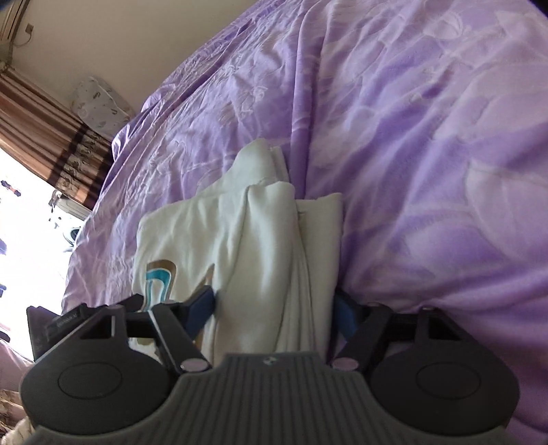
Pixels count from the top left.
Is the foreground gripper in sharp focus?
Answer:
No, it's blurry
What is the depth value of the surface at (125, 42)? Answer in a sentence.
Answer:
The distance from the camera to the surface at (125, 42) is 48.2 in.
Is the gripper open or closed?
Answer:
The gripper is open, with its fingers apart.
What depth would a depth sensor at the camera report for the surface at (330, 283)? Answer in a sentence.
Answer:
The range from the camera to the surface at (330, 283) is 4.4 in.
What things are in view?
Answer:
Folded cloth, bed covering, gripper, striped item, wall
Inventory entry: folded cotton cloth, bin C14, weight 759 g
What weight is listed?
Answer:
759 g
If I'm looking through this camera, how far away is the bedspread at (427, 154)? Answer in a sentence.
Answer:
The distance between the camera and the bedspread at (427, 154) comes out to 3.8 in.
